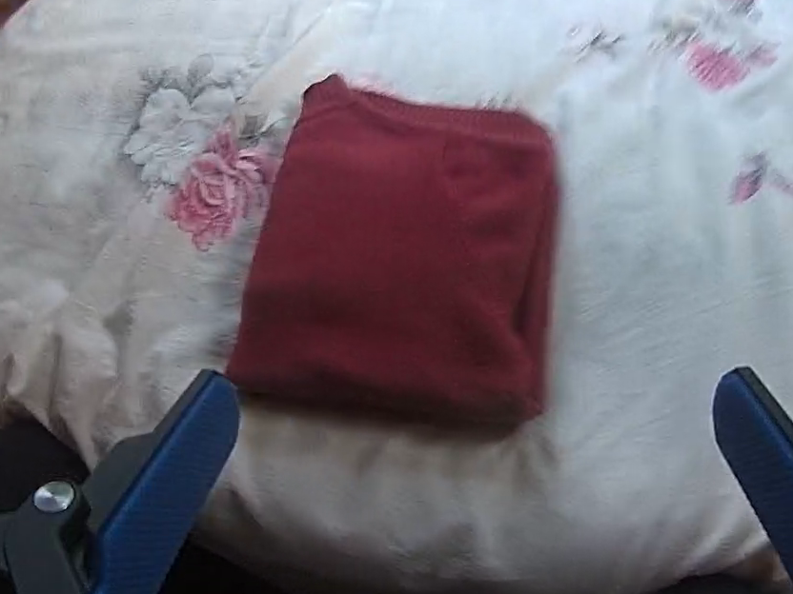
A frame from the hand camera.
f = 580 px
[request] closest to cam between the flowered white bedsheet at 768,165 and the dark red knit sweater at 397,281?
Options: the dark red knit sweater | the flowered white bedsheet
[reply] the dark red knit sweater
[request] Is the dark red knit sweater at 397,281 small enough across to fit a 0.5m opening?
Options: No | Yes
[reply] Yes
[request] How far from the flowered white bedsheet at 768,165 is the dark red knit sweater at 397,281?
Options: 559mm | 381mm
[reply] 381mm
